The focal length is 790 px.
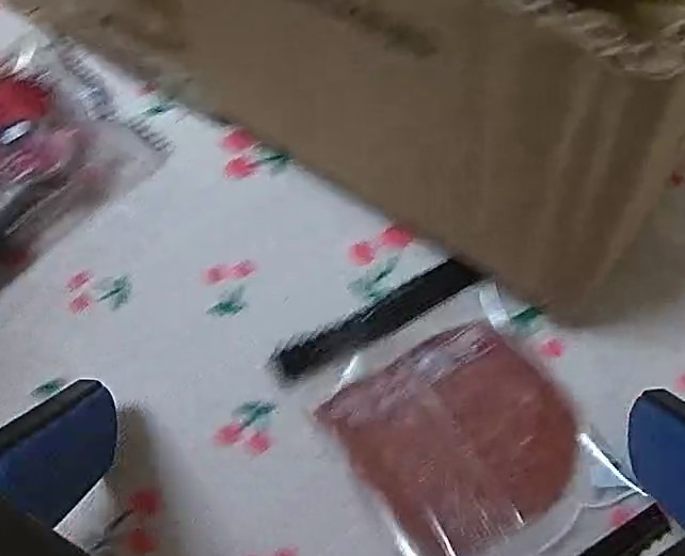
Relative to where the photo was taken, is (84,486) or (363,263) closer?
(84,486)

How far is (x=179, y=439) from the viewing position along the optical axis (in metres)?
0.155

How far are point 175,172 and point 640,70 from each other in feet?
0.393

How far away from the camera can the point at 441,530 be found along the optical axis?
141 millimetres

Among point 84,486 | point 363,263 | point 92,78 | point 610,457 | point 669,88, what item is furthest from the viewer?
point 92,78

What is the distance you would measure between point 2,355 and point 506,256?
0.110 meters

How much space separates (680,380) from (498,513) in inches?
1.89

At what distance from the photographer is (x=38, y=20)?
21.0 centimetres

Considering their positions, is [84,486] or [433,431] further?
[433,431]

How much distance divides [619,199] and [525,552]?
0.067m

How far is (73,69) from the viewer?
19.6 centimetres

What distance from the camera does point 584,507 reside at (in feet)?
0.467

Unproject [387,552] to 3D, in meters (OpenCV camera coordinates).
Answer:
(0.008, 0.051, 0.142)

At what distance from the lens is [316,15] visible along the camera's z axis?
0.127 meters

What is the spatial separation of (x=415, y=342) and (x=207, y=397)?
0.044 metres

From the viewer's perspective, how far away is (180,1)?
0.494 feet

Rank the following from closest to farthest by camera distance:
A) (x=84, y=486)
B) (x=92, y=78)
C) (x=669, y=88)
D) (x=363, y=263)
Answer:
(x=669, y=88), (x=84, y=486), (x=363, y=263), (x=92, y=78)

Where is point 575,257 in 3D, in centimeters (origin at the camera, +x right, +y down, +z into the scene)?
(4.1, -0.3, 13.6)

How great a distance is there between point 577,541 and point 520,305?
5.1 cm

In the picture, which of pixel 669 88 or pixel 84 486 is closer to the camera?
pixel 669 88

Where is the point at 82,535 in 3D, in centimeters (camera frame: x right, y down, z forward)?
(-5.1, 5.1, 14.6)

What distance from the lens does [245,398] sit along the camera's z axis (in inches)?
6.23

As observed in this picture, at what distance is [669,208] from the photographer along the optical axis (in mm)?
172
